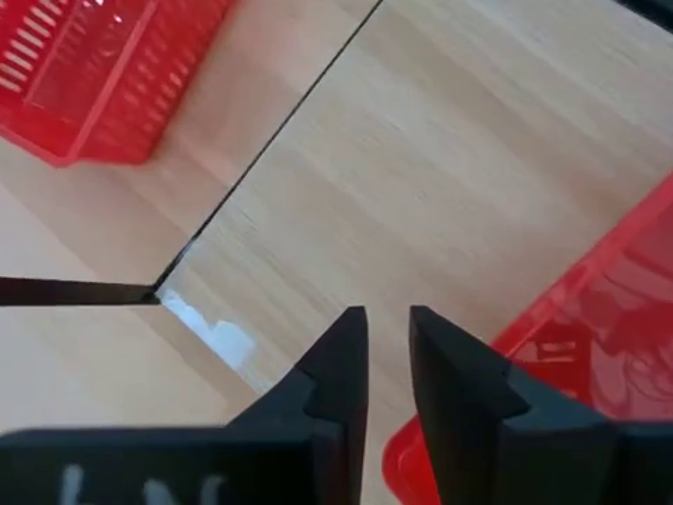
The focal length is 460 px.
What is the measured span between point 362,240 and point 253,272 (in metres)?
0.046

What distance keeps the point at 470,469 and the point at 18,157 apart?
29.1 cm

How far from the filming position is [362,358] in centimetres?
7.6

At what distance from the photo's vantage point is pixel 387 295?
0.567 ft

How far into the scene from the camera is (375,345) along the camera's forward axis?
0.558ft

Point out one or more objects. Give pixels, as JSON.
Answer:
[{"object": "shelf", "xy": [251, 169]}]

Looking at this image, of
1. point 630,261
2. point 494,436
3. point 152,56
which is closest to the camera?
point 494,436

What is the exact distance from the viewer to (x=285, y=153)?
0.186 meters

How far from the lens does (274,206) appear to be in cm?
18.5

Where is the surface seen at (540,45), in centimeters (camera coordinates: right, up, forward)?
(8.0, 8.1, 17.3)

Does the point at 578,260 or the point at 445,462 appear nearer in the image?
the point at 445,462

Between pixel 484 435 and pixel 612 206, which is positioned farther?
pixel 612 206

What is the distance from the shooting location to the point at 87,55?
0.249 meters

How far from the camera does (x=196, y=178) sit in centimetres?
23.7

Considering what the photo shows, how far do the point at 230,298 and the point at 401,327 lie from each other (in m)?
0.069

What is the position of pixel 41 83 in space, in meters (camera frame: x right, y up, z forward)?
(-0.163, 0.093, 0.249)

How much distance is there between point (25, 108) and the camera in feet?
0.775

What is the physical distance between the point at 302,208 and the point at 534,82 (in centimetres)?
10.4
